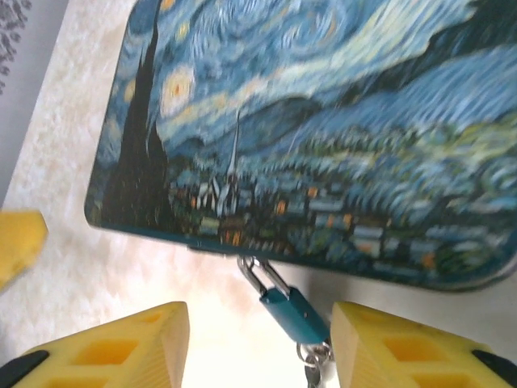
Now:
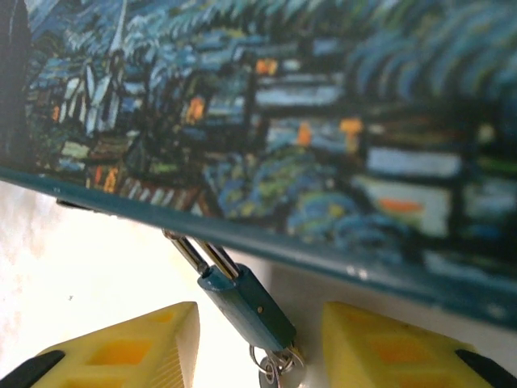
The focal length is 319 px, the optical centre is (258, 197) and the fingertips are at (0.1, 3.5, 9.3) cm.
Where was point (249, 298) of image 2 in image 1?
[297, 307]
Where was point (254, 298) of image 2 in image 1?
[300, 307]
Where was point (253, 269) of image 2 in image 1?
[299, 288]
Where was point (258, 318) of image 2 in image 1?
[304, 321]
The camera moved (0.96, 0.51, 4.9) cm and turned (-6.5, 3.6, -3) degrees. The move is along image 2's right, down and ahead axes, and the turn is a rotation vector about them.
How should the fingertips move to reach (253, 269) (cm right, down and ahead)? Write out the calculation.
Same point in image 1: (299, 288)
Lens distortion: small
Without the rotation = (299, 288) rotated by (6.5, -3.6, 3) degrees = (274, 251)
Shift in x = 274 - 253 = 21 px
Pixels from centre = 274 - 258 = 16 px
Depth = (focal length * move right - pixels from centre * move ahead) / shift = (319 * 0.96 - 16 * 4.9) / 21 = (306.24 - 78.4) / 21 = 227.84 / 21 = 10.8 cm
Right of the camera = (x - centre x) * depth / focal length = (253 - 258) * 10.8 / 319 = -0.2 cm
Down from the camera = (y - centre y) * depth / focal length = (269 - 197) * 10.8 / 319 = 2.4 cm
Offset = (right, down, depth) - fingertips = (-0.2, 2.4, 10.8) - (0.1, 3.5, 9.3) = (-0.3, -1.1, 1.5) cm
Is that point where the fingertips would close? no
